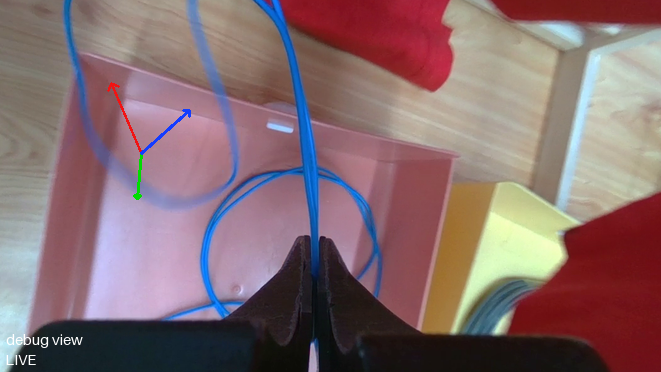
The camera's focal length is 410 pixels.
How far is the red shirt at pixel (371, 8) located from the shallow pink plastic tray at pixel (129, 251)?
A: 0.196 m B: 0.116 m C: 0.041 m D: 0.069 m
A
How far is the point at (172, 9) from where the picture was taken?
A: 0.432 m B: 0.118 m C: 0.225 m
C
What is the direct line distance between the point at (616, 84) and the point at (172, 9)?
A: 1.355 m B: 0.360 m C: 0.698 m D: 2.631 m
B
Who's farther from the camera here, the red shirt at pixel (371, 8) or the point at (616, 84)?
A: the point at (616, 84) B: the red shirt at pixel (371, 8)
A
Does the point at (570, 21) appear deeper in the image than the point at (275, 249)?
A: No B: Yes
A
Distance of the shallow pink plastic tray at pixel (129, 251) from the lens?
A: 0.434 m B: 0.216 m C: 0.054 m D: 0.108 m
B
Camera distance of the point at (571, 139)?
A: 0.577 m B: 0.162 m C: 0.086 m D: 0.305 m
D
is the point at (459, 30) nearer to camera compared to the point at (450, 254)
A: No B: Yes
A
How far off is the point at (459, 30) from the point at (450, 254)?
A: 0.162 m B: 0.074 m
A
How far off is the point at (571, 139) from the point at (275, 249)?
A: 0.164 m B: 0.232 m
B
